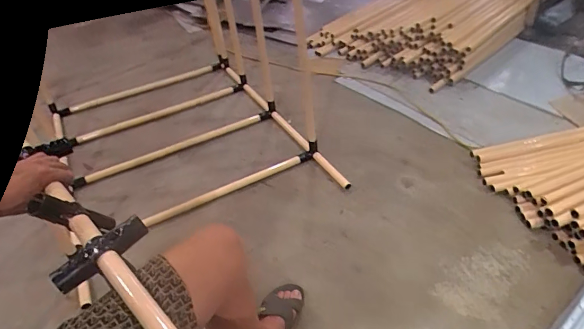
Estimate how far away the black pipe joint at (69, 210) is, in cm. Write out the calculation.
Endpoints: (29, 201), (112, 229)
Physical size ≈ 12.9 cm
Size in the image = √((112 − 29)² + (229 − 201)²) = 88 px
Focal length ≈ 400 px
Distance = focal length × physical size / size in the image = 400 × 12.9 / 88 = 58.6 cm
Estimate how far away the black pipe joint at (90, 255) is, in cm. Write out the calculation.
Endpoints: (56, 286), (140, 220)
Physical size ≈ 14.6 cm
Size in the image = √((140 − 56)² + (286 − 220)²) = 107 px
Distance = focal length × physical size / size in the image = 400 × 14.6 / 107 = 54.6 cm
